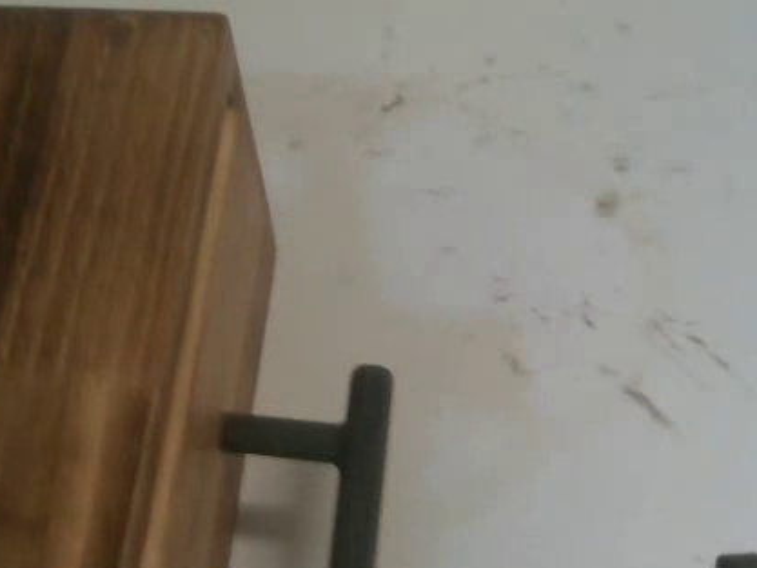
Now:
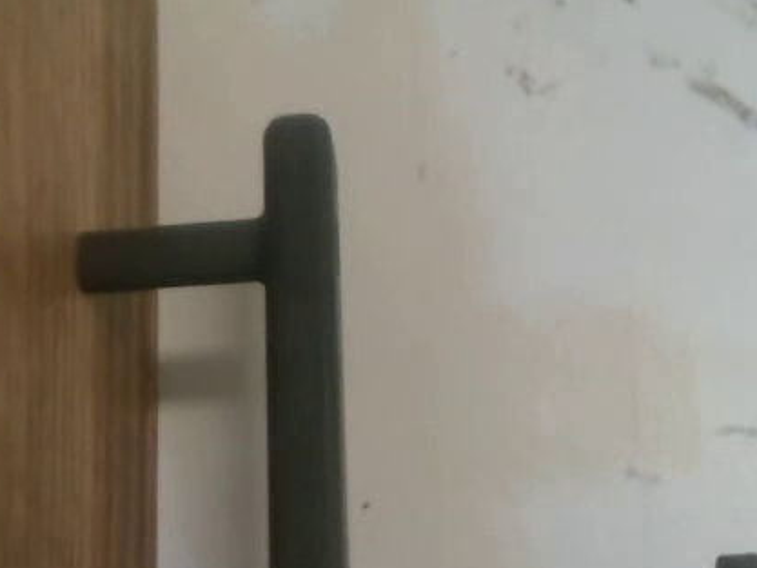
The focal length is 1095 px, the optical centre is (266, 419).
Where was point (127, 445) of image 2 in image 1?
[218, 557]
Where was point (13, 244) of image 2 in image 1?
[202, 415]
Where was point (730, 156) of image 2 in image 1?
[643, 440]
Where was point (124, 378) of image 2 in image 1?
[224, 512]
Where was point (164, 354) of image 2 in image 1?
[242, 502]
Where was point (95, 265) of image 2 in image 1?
[234, 434]
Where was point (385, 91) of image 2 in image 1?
[421, 353]
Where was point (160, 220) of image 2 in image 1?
[253, 410]
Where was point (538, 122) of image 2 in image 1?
[520, 393]
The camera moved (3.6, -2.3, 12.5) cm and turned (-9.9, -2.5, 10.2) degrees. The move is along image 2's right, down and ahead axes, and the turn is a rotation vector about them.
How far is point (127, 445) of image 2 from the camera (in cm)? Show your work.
Match in image 1: (218, 557)
Lens distortion: small
Without the rotation = (218, 557) rotated by (9.9, 2.5, -10.2) degrees = (274, 370)
Parallax in x = 274 - 127 = 147 px
Pixels from centre = 274 - 266 = 8 px
Depth = (focal length * move right - pixels from centre * move ahead) / parallax = (1095 * 3.6 - 8 * 12.5) / 147 = (3942 - 100) / 147 = 3842 / 147 = 26.1 cm
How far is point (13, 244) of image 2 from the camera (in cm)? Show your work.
Match in image 1: (202, 415)
Lens distortion: small
Without the rotation = (202, 415) rotated by (9.9, 2.5, -10.2) degrees = (232, 232)
Parallax in x = 232 - 13 = 219 px
Pixels from centre = 232 - 266 = -34 px
Depth = (focal length * move right - pixels from centre * move ahead) / parallax = (1095 * 3.6 - (-34) * 12.5) / 219 = (3942 - (-425)) / 219 = 4367 / 219 = 19.9 cm
